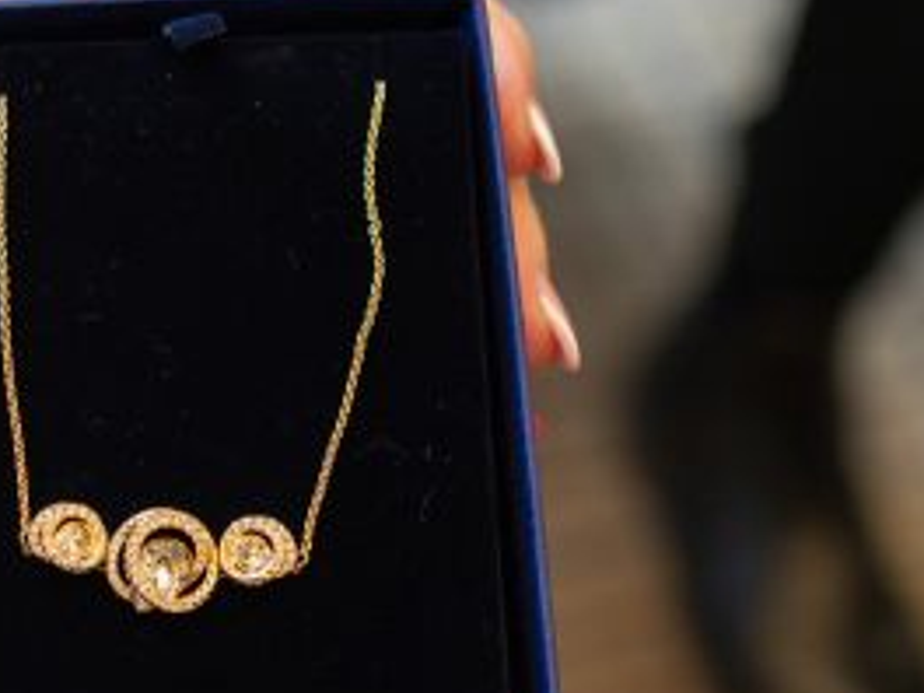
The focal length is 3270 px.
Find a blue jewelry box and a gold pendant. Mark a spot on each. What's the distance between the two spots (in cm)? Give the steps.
Blue jewelry box: at (211, 407), depth ≈ 46.3 cm
Gold pendant: at (162, 554), depth ≈ 45.4 cm
Difference across the image ≈ 2.2 cm
Depth difference = 46.3 - 45.4 = 0.9 cm
Distance = √(difference across the image² + depth difference²) = √(2.2² + 0.9²) = 2.4 cm
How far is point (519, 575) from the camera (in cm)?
45.7
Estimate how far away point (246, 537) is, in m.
0.457
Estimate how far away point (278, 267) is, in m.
0.465
